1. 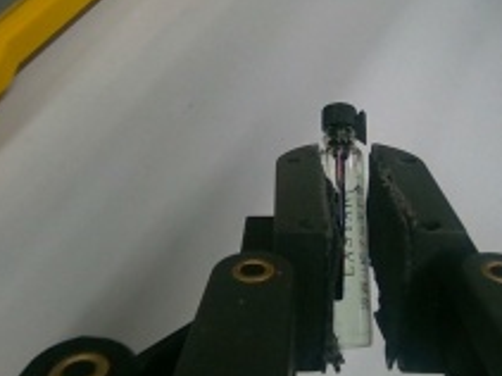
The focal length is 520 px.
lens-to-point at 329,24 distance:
24.9 cm
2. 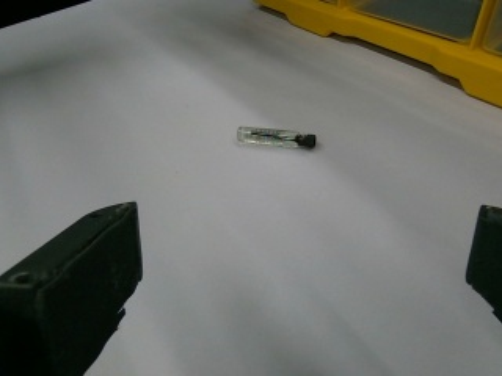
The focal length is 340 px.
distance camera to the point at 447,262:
15.1 cm
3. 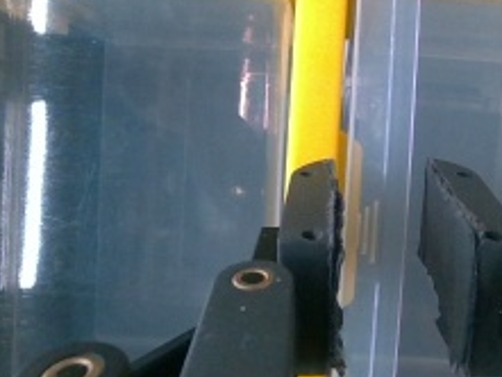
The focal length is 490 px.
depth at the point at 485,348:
7.6 cm
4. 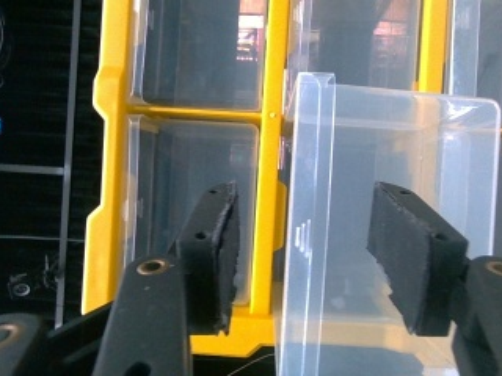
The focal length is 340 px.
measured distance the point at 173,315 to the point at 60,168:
167.9 cm
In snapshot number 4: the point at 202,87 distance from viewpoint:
21.1 cm
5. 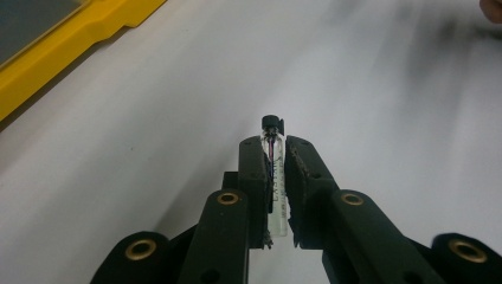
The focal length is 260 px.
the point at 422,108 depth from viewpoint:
18.6 cm
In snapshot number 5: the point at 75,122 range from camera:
15.4 cm
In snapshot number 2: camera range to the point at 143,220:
20.2 cm
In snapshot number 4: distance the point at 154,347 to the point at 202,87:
18.2 cm
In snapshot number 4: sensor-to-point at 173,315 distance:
5.8 cm
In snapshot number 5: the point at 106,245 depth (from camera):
12.6 cm
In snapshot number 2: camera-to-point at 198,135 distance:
24.5 cm
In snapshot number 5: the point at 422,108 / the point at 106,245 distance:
21.9 cm
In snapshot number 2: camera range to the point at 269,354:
14.0 cm
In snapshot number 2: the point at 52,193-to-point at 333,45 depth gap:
6.7 cm
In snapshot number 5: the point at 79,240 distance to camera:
12.6 cm
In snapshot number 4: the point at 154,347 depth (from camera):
5.1 cm
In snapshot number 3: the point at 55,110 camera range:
11.3 cm
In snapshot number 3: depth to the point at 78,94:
10.5 cm
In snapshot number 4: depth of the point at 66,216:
156.0 cm
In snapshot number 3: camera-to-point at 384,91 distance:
10.6 cm
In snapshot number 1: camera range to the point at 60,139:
21.6 cm
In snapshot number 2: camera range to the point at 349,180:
19.3 cm
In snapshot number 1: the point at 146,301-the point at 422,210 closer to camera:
The point at 422,210
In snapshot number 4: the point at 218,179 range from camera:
21.7 cm
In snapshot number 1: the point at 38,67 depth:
23.0 cm
